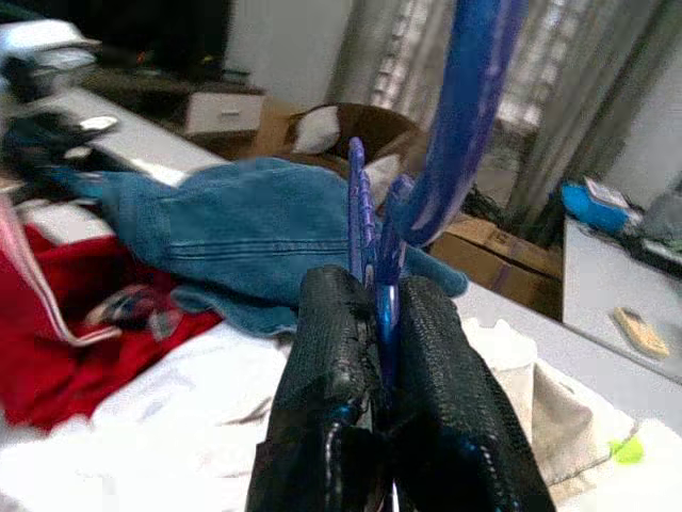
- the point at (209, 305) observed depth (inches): 12.2
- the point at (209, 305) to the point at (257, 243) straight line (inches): 2.2
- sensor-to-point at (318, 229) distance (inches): 13.5
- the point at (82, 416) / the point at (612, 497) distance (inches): 13.1
